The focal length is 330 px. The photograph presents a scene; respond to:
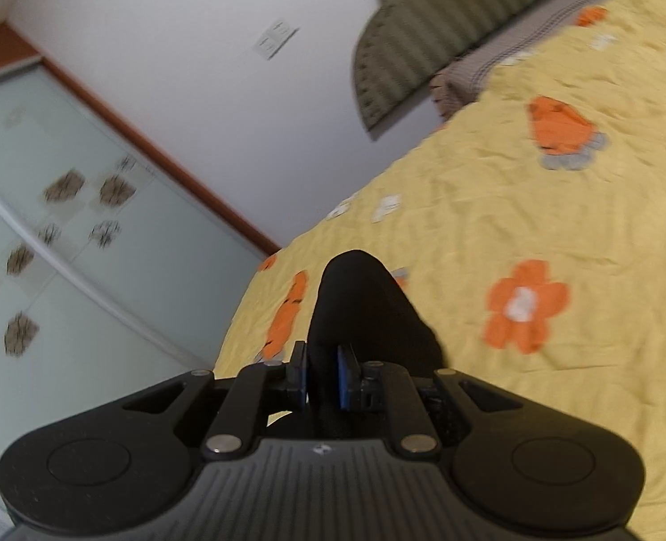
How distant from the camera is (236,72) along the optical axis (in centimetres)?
111.6

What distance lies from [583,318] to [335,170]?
1258mm

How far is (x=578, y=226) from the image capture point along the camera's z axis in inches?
10.13

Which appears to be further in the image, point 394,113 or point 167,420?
point 394,113

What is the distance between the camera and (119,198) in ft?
3.68

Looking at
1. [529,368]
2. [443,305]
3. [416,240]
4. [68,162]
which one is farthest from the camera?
[68,162]

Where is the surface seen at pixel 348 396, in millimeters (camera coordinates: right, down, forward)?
(5, 38, 95)

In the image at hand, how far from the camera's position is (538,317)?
0.25 m

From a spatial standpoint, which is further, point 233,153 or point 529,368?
point 233,153

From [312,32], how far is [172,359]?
1256 millimetres

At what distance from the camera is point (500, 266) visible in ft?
1.04

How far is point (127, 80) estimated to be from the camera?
111.3cm

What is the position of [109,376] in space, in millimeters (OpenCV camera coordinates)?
(-636, 305, 752)

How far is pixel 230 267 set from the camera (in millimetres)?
1395

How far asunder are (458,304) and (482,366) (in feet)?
0.28

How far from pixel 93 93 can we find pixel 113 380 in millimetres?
1371

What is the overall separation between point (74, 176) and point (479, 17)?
165.7 centimetres

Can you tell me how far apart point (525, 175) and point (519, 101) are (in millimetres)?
216

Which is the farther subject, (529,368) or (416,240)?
(416,240)

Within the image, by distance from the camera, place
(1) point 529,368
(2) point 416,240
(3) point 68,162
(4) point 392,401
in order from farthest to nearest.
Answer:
(3) point 68,162, (2) point 416,240, (1) point 529,368, (4) point 392,401

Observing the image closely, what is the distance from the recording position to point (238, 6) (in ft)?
3.05

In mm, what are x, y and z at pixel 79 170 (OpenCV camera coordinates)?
(-1037, -412, 1014)

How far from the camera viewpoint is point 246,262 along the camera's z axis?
1.49 m
